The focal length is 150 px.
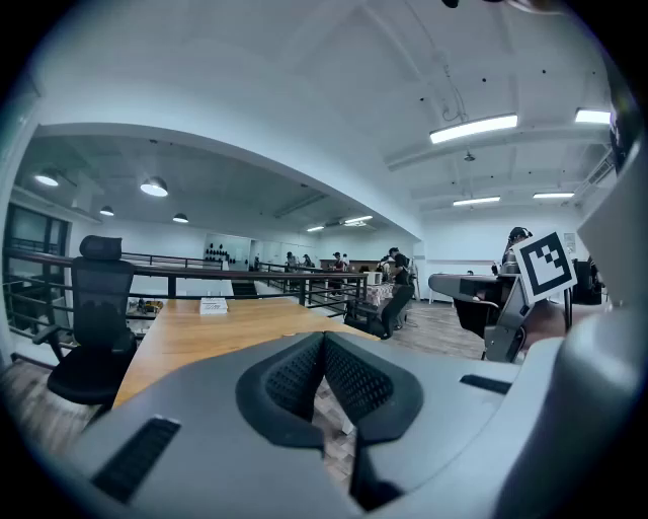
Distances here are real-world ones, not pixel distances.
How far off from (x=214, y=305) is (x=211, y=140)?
5.462 feet

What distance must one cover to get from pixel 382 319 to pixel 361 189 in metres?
2.398

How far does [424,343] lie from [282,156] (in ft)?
12.516

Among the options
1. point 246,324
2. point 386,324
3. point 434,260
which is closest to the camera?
point 246,324

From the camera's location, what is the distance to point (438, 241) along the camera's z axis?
207.29 inches

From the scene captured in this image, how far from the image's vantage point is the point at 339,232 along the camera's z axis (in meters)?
7.432

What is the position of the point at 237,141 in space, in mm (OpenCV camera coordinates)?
(-979, -1313, 1336)

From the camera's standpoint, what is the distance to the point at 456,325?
3.001 metres

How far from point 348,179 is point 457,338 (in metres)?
3.869

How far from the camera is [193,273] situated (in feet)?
3.570

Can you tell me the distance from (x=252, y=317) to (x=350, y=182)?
8.697ft

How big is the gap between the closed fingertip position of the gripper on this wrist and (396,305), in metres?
2.079

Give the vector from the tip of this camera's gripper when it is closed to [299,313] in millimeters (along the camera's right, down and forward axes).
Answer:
(-196, 353, 969)

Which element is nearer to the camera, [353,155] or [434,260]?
[353,155]

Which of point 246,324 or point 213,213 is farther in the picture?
point 213,213

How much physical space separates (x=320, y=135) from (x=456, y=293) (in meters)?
2.848

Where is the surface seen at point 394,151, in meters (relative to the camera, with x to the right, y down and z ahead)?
(1.783, -2.745, 3.275)

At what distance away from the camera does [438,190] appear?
14.495ft

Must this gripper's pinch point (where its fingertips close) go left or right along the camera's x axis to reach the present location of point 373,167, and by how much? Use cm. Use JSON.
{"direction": "right", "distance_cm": 111.3}

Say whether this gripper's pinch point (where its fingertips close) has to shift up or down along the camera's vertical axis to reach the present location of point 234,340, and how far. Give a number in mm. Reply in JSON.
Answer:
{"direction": "down", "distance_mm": 311}

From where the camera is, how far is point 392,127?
255.4 cm

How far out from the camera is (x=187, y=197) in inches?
184.34

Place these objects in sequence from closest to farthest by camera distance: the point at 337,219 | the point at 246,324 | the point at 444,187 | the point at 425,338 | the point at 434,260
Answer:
the point at 246,324 → the point at 425,338 → the point at 444,187 → the point at 434,260 → the point at 337,219

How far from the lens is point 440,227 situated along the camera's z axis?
5.237 metres

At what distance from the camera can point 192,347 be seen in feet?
1.446

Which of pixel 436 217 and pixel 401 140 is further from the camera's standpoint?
pixel 436 217

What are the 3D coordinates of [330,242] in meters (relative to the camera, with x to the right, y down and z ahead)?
(0.284, -0.771, 7.497)
